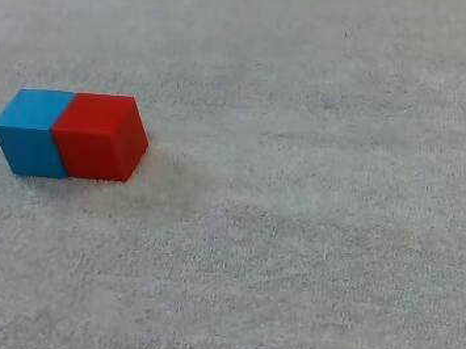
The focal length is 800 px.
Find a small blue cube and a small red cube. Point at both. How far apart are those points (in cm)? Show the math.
Small blue cube: at (24, 122), depth ≈ 48.4 cm
Small red cube: at (100, 138), depth ≈ 47.5 cm
Offset across the image ≈ 4.9 cm
Depth offset = 48.4 - 47.5 = 0.9 cm
Total distance = √(offset across the image² + depth offset²) = √(4.9² + 0.9²) = 5.0 cm
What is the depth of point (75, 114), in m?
0.485
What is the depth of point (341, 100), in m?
0.541
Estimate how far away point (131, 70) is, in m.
0.591
